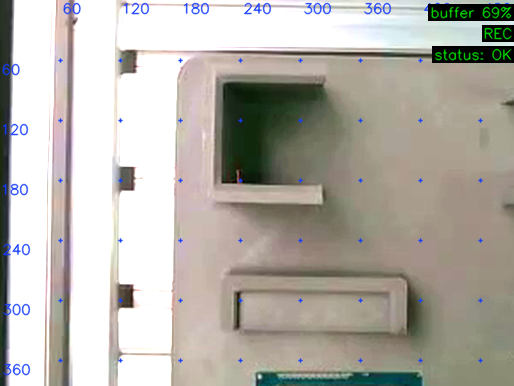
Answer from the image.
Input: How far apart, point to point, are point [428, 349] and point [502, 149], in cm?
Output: 7.1 centimeters
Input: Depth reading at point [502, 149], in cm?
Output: 22.3 centimeters
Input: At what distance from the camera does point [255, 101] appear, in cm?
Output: 22.5 centimeters
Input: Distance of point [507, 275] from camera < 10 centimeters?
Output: No
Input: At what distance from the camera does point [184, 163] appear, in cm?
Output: 23.2 centimeters
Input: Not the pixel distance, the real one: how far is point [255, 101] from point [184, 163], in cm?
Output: 3.2 centimeters
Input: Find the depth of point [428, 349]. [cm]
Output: 22.7 centimeters
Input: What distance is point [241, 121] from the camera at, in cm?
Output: 22.0 centimeters
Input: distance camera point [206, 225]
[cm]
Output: 23.1 centimeters
